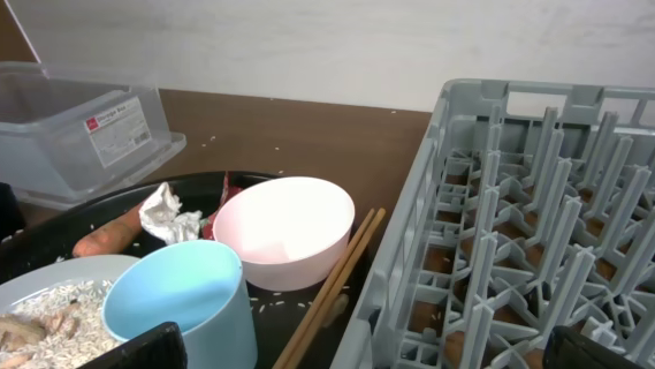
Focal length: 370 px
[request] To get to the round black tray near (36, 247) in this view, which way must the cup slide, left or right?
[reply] left
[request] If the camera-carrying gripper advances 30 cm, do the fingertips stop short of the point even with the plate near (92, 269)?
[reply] nope
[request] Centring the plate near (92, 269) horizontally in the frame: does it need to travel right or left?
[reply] right
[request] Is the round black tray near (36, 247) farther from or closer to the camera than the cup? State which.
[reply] farther
